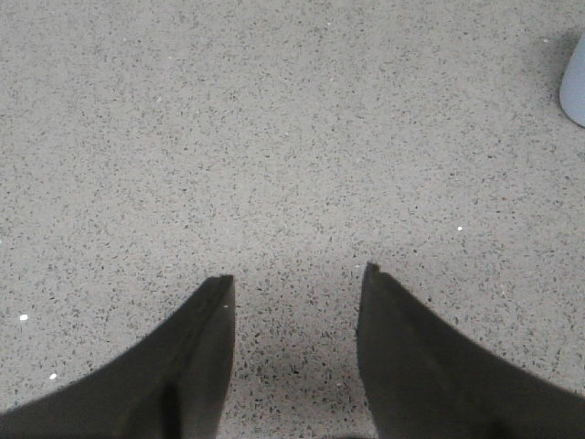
Input: Estimate depth: the surface at (143, 320). (Unit: centimeters)
Output: 29.8
Input: What distance is the surface at (434, 280) from the camera at? (Unit: centimeters)
Output: 29.7
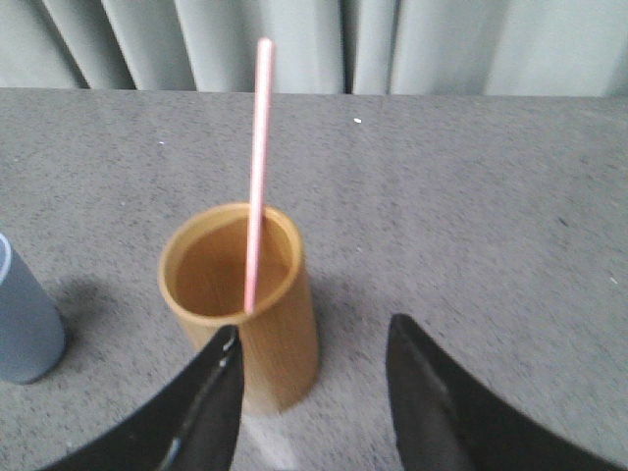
Input: Estimate depth: the surface at (136, 279). (Unit: centimeters)
Output: 42.2
Input: What distance is the pale pink chopstick at (258, 172) from the camera at? (Unit: centimeters)
Output: 27.7
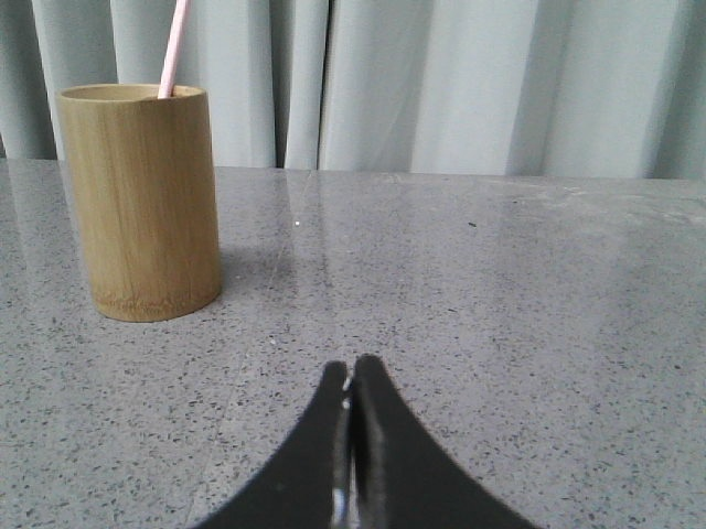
Input: Estimate depth: the thin pale pink chopstick at (172, 46). (Unit: centimeters)
Output: 34.1
Input: What distance is the tall yellow-brown wooden cylinder holder at (145, 203) from the camera at? (Unit: centimeters)
Output: 29.2
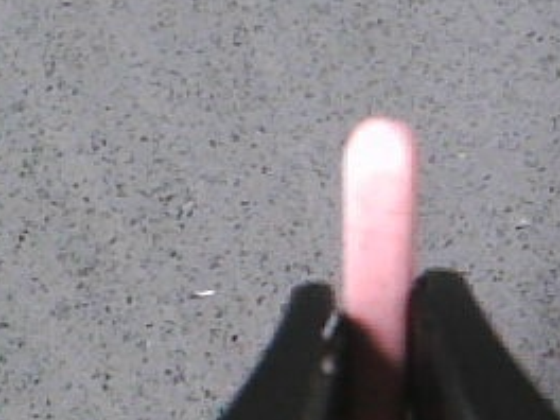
Input: Estimate depth: the surface at (370, 60). (Unit: centimeters)
Output: 37.1
Input: What distance is the surface at (302, 416) from the camera at? (Unit: centimeters)
Output: 8.6
